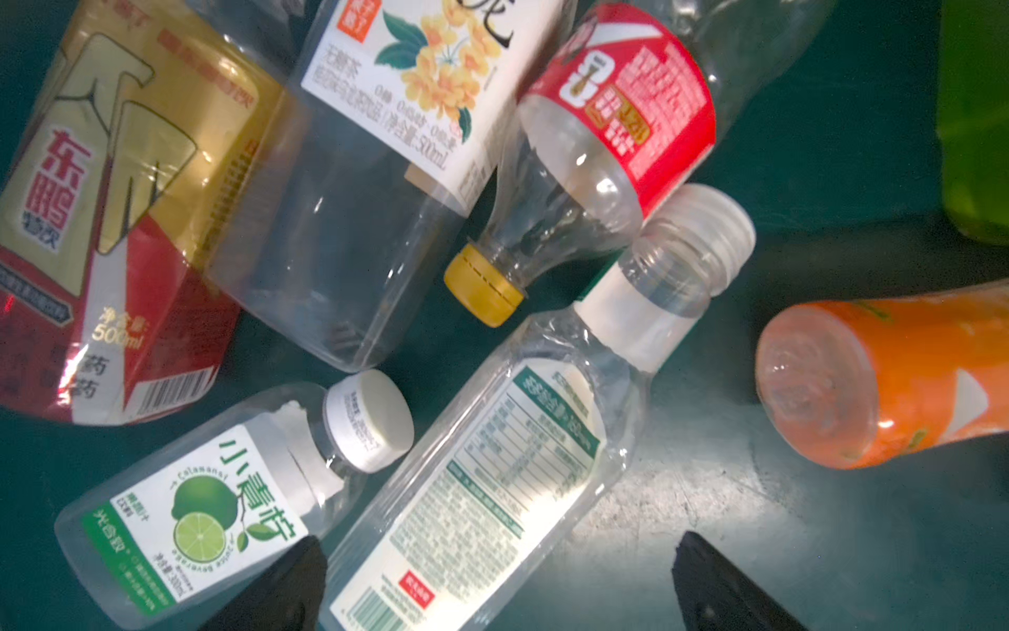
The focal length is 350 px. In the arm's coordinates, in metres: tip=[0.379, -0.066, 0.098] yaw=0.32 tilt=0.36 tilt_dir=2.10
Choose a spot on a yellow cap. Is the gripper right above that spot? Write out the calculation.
Yellow cap: pixel (481, 287)
Going straight down, the gripper lands at: (500, 495)
Offset right in the image ≈ -0.007 m
Offset up in the image ≈ 0.064 m
Image right, in the arm's axes = (cos(yaw), sin(yaw)) = (cos(0.32), sin(0.32)) = (0.949, 0.315)
Image up, in the arm's axes = (-sin(yaw), cos(yaw)) = (-0.315, 0.949)
Move = offset right · image right + offset up · image up = -0.007 · (0.949, 0.315) + 0.064 · (-0.315, 0.949) = (-0.027, 0.059) m
Goal = tip + move = (0.379, -0.066) + (-0.027, 0.059) = (0.352, -0.007) m
Distance to move = √((-0.027)² + 0.059²) = 0.065 m
Lined up (within 0.02 m)? 0.065 ≥ 0.02, so no
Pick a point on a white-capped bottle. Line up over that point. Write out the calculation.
White-capped bottle: pixel (523, 452)
Going straight down, the gripper lands at: (500, 495)
Offset right in the image ≈ 0.008 m
Offset up in the image ≈ 0.013 m
Image right, in the arm's axes = (cos(yaw), sin(yaw)) = (cos(0.32), sin(0.32)) = (0.949, 0.315)
Image up, in the arm's axes = (-sin(yaw), cos(yaw)) = (-0.315, 0.949)
Move = offset right · image right + offset up · image up = 0.008 · (0.949, 0.315) + 0.013 · (-0.315, 0.949) = (0.003, 0.015) m
Goal = tip + move = (0.379, -0.066) + (0.003, 0.015) = (0.382, -0.051) m
Distance to move = √(0.003² + 0.015²) = 0.015 m
Already lined up (within 0.02 m)? 0.015 < 0.02, so yes
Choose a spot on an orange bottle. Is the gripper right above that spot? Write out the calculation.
Orange bottle: pixel (884, 377)
Going straight down, the gripper lands at: (500, 495)
Offset right in the image ≈ 0.122 m
Offset up in the image ≈ 0.038 m
Image right, in the arm's axes = (cos(yaw), sin(yaw)) = (cos(0.32), sin(0.32)) = (0.949, 0.315)
Image up, in the arm's axes = (-sin(yaw), cos(yaw)) = (-0.315, 0.949)
Move = offset right · image right + offset up · image up = 0.122 · (0.949, 0.315) + 0.038 · (-0.315, 0.949) = (0.104, 0.074) m
Goal = tip + move = (0.379, -0.066) + (0.104, 0.074) = (0.483, 0.008) m
Distance to move = √(0.104² + 0.074²) = 0.128 m
Lined up (within 0.02 m)? 0.128 ≥ 0.02, so no
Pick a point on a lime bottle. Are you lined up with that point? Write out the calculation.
Lime bottle: pixel (180, 529)
Going straight down, the gripper lands at: (500, 495)
Offset right in the image ≈ -0.138 m
Offset up in the image ≈ -0.030 m
Image right, in the arm's axes = (cos(yaw), sin(yaw)) = (cos(0.32), sin(0.32)) = (0.949, 0.315)
Image up, in the arm's axes = (-sin(yaw), cos(yaw)) = (-0.315, 0.949)
Move = offset right · image right + offset up · image up = -0.138 · (0.949, 0.315) + (-0.030) · (-0.315, 0.949) = (-0.122, -0.072) m
Goal = tip + move = (0.379, -0.066) + (-0.122, -0.072) = (0.257, -0.138) m
Distance to move = √((-0.122)² + (-0.072)²) = 0.142 m
Lined up (within 0.02 m)? 0.142 ≥ 0.02, so no
